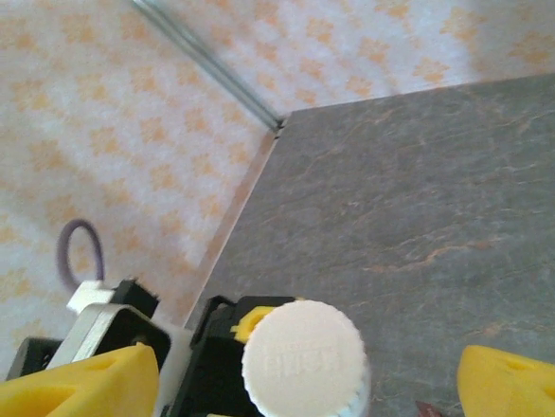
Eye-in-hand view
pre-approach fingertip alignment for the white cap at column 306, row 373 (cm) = 0.1 left and 2.1 down
